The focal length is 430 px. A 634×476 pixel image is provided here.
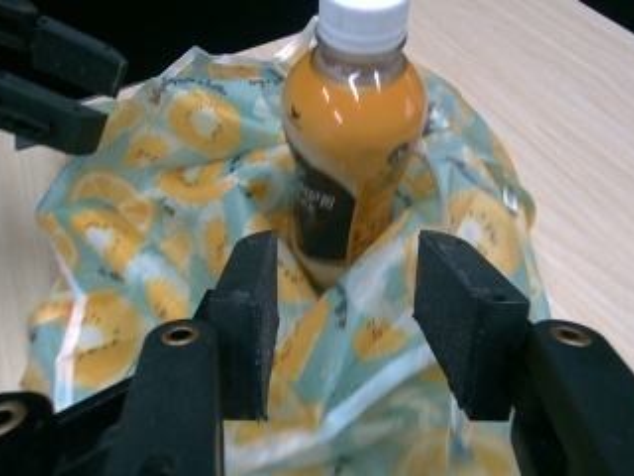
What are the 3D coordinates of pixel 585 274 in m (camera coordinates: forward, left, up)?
(0.270, -0.168, -0.023)

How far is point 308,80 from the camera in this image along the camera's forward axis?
0.157 m

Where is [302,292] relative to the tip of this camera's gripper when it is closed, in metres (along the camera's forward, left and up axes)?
(0.105, 0.015, -0.021)

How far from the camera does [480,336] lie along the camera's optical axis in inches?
2.92

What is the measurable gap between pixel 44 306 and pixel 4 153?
0.613ft

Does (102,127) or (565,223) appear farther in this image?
(565,223)

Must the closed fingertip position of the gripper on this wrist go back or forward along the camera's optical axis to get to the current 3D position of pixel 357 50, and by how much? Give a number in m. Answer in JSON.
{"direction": "forward", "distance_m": 0.030}

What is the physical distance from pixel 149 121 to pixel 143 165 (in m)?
0.026

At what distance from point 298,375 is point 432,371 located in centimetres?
5.2

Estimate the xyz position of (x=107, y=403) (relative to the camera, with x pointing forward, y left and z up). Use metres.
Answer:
(0.064, 0.031, -0.025)

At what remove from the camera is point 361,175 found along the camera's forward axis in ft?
0.567

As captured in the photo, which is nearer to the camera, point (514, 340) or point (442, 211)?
point (514, 340)

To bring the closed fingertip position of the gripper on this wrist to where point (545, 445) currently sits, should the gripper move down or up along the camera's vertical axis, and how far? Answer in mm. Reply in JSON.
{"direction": "down", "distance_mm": 25}

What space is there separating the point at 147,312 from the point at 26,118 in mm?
94

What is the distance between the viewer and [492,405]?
78 mm

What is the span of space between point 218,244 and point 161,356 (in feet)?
0.510

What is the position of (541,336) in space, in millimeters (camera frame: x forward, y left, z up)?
(69, -36, -16)

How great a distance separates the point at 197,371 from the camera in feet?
0.198

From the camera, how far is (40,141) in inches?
6.89

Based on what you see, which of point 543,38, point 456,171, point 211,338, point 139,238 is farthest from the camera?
point 543,38

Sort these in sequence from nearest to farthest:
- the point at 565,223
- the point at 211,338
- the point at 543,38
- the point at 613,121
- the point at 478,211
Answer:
the point at 211,338, the point at 478,211, the point at 565,223, the point at 613,121, the point at 543,38

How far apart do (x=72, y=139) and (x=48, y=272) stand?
13.0cm

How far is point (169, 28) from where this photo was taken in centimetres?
101.7

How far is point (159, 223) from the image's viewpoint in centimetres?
22.6

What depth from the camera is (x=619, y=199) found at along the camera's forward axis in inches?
11.95

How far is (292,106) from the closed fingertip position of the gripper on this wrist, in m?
0.077

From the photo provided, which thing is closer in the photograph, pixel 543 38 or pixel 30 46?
pixel 30 46
